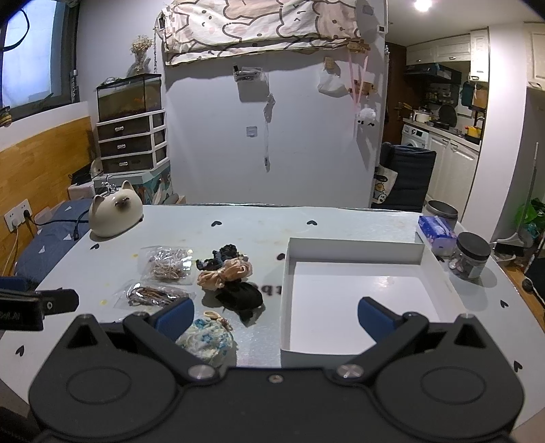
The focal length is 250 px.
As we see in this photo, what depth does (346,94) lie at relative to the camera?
1.086 meters

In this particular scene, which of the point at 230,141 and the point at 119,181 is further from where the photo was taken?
the point at 230,141

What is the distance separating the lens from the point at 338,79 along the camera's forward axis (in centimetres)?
104.6

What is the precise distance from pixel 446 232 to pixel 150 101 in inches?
51.71

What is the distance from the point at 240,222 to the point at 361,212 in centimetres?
36.3

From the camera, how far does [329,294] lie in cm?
45.6

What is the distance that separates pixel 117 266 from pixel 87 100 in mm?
1321

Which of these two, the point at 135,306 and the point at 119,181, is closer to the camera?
the point at 135,306

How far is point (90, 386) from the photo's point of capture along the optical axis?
0.130 feet

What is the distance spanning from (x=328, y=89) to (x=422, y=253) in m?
0.952

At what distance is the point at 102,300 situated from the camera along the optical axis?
0.411m

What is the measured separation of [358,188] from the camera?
1.364 m

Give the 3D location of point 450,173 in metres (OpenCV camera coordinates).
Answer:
(1.644, -0.604, 1.948)

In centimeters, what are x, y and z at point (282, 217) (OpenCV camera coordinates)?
(1.2, -5.3, 70.7)

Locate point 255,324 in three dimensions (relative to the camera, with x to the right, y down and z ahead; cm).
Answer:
(-3.6, 14.5, 39.9)

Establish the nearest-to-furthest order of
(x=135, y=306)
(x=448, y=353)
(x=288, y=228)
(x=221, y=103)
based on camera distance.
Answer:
(x=448, y=353) < (x=135, y=306) < (x=288, y=228) < (x=221, y=103)

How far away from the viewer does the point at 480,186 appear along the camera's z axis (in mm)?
1514

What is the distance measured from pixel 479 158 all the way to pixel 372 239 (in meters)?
1.764

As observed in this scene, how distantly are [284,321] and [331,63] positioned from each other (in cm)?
117.8

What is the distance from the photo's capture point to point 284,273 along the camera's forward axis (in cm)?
43.9

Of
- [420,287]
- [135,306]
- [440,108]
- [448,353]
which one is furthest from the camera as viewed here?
[440,108]

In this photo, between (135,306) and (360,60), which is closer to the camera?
(135,306)

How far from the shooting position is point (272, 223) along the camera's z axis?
681mm
